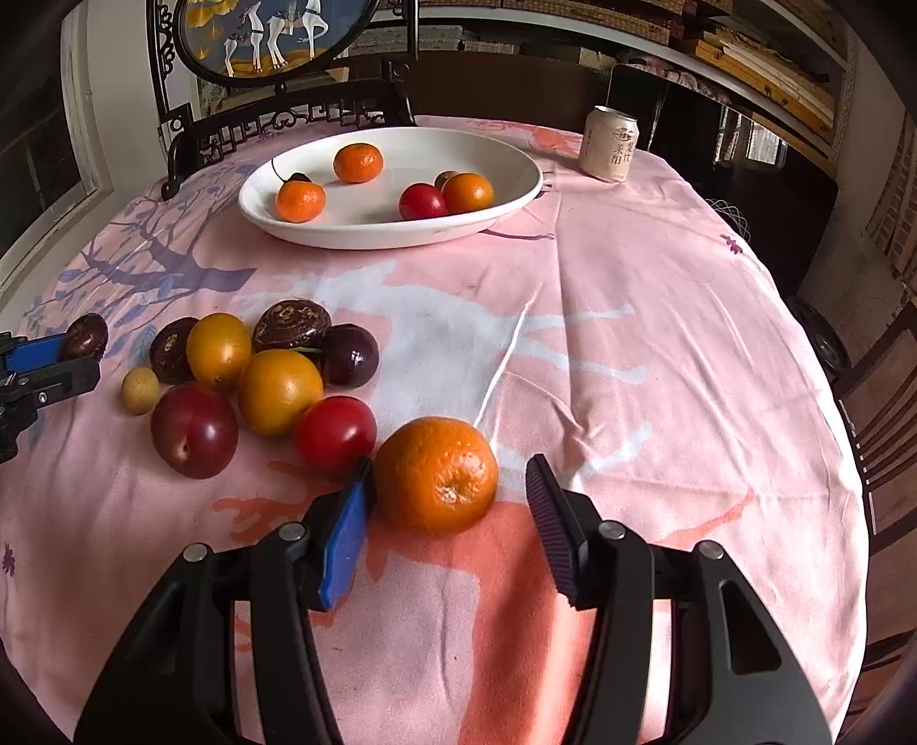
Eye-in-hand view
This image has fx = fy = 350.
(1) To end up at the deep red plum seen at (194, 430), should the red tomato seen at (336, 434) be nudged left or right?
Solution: left
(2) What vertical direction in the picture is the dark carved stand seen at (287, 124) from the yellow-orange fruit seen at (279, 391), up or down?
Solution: up
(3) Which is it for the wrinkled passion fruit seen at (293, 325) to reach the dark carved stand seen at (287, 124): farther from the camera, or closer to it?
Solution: farther
